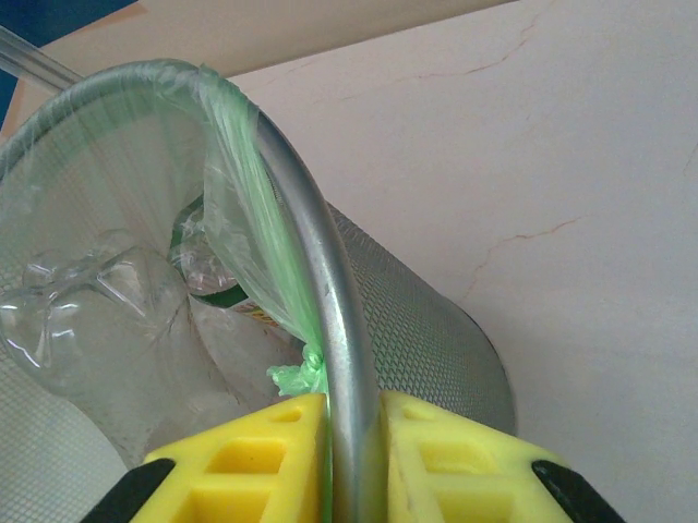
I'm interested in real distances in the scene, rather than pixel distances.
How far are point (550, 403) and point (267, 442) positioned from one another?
11.32 inches

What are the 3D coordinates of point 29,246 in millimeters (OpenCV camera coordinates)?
(-151, -7, 202)

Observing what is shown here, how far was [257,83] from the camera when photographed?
55.5 centimetres

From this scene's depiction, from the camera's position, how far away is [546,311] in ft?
1.042

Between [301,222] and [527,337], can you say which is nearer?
[301,222]

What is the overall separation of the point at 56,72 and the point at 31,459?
668 mm

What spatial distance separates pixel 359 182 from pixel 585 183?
7.96 inches

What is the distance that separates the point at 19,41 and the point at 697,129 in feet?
2.705

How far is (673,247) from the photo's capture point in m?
0.287

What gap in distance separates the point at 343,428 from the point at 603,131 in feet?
1.143

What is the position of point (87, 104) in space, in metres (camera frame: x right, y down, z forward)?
(-0.102, -0.062, 0.167)

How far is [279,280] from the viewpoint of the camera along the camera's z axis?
0.350 feet

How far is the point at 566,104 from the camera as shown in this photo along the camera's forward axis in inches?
13.68

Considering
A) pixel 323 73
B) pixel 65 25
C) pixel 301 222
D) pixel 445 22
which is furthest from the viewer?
pixel 65 25

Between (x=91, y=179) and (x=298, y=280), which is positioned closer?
(x=298, y=280)

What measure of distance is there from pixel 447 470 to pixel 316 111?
1.536 ft

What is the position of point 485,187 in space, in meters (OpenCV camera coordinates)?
(0.119, -0.063, 0.365)

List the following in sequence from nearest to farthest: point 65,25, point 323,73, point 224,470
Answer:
point 224,470, point 323,73, point 65,25

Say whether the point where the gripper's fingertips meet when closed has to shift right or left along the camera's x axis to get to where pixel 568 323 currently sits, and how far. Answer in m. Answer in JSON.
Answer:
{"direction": "right", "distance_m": 0.159}

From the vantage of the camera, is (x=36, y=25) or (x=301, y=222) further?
(x=36, y=25)

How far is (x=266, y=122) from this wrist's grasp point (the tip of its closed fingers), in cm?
7.1

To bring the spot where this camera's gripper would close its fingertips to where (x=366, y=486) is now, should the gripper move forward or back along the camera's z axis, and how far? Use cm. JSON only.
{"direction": "back", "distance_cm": 2.3}

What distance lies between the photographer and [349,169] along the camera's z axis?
0.443 meters

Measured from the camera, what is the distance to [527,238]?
337mm

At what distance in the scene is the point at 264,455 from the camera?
7.2cm

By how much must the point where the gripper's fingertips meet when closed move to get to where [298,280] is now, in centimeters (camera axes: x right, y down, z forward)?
(-1.3, -2.9, 0.8)

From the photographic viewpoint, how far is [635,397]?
277 millimetres
